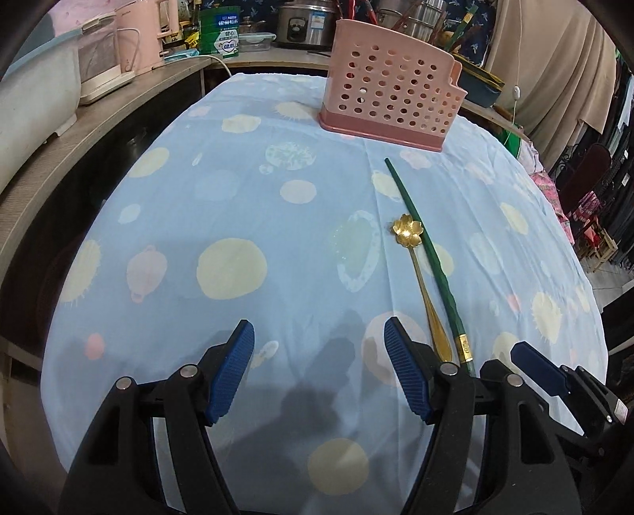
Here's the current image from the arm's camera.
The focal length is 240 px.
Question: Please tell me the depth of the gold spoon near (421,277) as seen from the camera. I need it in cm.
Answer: approx. 16.9 cm

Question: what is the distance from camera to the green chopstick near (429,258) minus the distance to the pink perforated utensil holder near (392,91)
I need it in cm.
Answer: approx. -4.8 cm

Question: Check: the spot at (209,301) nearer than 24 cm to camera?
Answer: yes

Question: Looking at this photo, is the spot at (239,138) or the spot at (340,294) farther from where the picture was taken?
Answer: the spot at (239,138)

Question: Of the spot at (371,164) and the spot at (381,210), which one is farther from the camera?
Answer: the spot at (371,164)

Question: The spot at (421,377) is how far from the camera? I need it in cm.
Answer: approx. 7.2 cm

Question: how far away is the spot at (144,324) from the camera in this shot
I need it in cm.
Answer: approx. 11.9 cm

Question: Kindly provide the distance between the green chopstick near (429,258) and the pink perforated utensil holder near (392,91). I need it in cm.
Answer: approx. 20.0 cm

